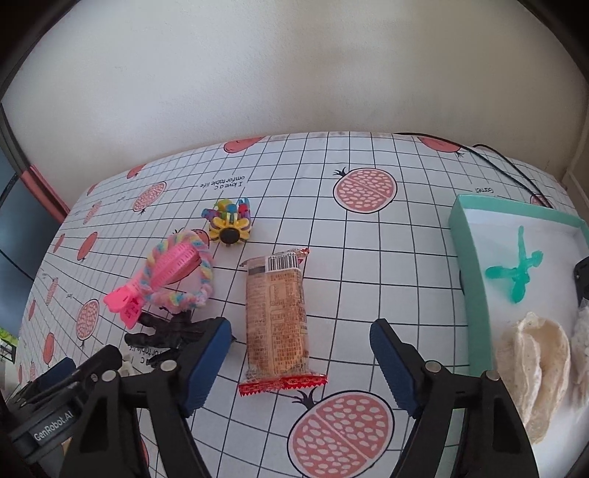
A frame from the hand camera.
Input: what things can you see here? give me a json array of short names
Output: ["wrapped bar", "pink plastic item", "pastel twisted ring", "dark figure-like object", "colorful toy with a yellow flower shape", "white container with teal rim", "teal figure-like object", "cream cloth-like item", "black cables", "patterned table cover", "black gripper fingers"]
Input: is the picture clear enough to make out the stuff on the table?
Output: yes, it's reasonably sharp and evenly lit, though the tiny print on the wrapper is hard to read.
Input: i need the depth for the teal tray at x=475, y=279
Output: ~12.0 cm
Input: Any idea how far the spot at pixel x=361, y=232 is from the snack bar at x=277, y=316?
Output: ~10.0 cm
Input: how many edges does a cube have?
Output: 12 edges
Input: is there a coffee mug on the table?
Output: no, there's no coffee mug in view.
